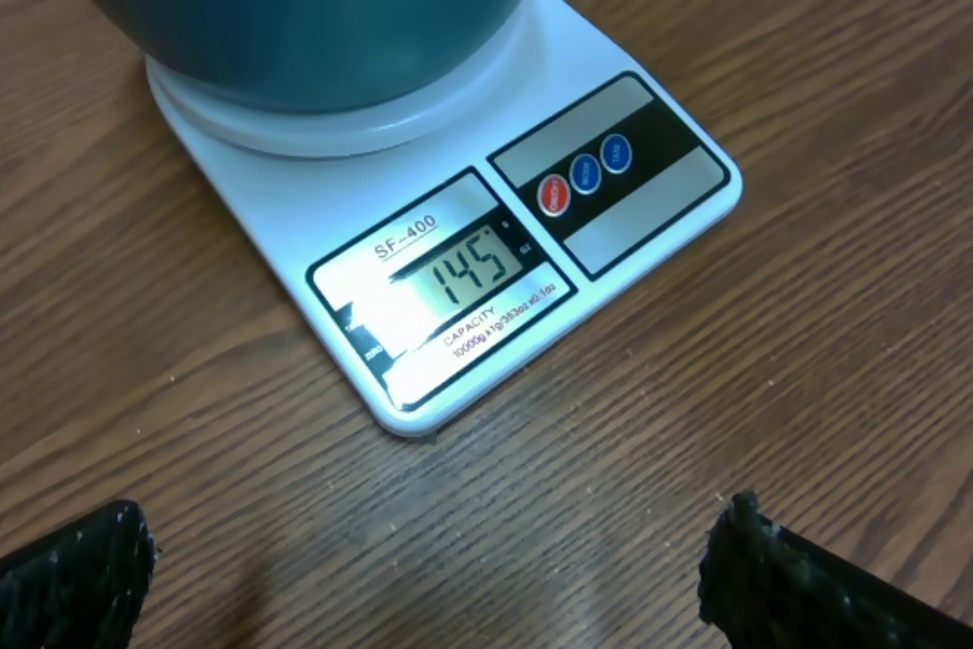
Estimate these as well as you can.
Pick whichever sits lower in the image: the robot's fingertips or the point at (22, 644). the point at (22, 644)
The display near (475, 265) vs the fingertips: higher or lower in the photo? higher
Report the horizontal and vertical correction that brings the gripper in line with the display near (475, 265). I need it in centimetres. 1.2 to the right, 0.8 up
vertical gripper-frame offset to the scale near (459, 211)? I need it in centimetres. 2.2 up
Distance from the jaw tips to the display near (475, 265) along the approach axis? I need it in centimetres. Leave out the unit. 10.5
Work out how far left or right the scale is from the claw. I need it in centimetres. 0.7 to the right
